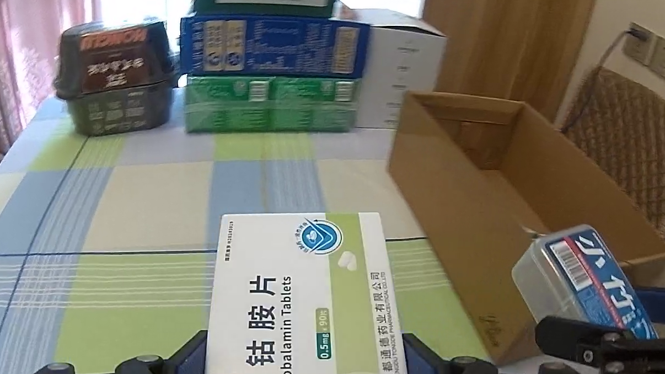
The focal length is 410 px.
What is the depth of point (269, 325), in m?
0.141
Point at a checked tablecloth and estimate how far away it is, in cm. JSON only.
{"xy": [96, 286], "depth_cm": 38.5}
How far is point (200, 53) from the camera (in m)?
0.532
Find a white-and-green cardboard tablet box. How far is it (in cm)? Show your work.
Position in the image: (304, 325)
Edge pixels: (207, 331), (401, 337)
Apparent span = √((401 − 207)² + (337 − 331)²) = 194 px
Physical span ≈ 6.8 cm
Distance = focal length × physical span / apparent span = 410 × 6.8 / 194 = 14.4 cm
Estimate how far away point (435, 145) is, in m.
0.442
